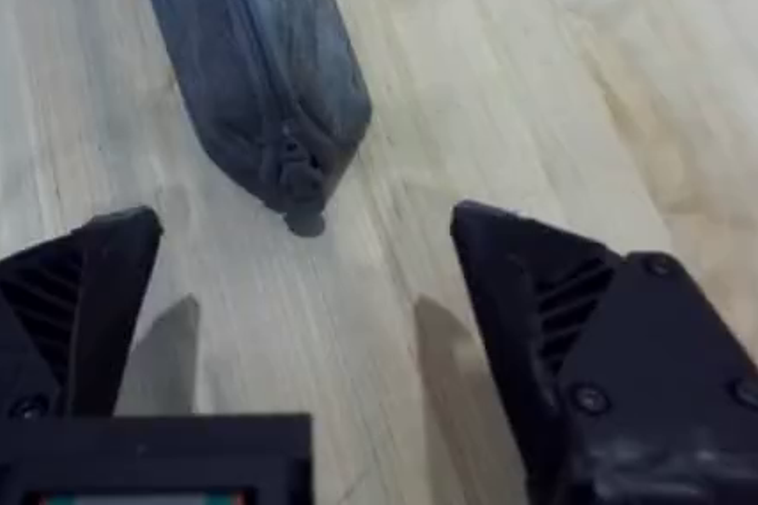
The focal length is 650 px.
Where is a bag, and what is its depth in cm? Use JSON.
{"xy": [238, 11], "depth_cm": 23.7}
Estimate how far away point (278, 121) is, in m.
0.250
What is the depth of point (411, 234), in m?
0.303
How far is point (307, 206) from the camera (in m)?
0.289
